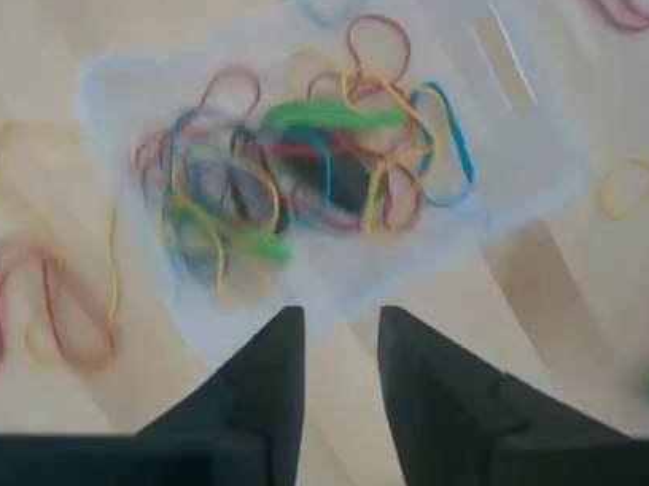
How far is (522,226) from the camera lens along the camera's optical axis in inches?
13.01

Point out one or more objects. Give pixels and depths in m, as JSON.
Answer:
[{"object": "bin", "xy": [315, 156], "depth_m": 0.265}]

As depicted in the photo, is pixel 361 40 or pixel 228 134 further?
pixel 361 40

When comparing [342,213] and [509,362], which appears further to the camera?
[509,362]

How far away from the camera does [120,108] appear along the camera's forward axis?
269mm

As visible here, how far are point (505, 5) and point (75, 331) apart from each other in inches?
12.41

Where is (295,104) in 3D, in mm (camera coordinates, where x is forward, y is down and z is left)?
(279, -75, 16)

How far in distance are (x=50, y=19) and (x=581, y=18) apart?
1.036ft

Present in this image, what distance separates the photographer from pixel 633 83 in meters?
0.350

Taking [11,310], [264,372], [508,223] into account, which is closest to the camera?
[264,372]

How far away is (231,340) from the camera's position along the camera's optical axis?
28.5 centimetres

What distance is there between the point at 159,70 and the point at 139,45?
0.017 m

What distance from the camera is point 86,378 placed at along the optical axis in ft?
0.867

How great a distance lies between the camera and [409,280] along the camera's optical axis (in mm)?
312

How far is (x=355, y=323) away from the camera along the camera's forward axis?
0.994ft

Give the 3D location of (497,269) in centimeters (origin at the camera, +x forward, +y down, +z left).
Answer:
(32.6, 1.6, -10.5)

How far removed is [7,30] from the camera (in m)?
0.254

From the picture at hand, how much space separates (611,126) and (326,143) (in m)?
0.199
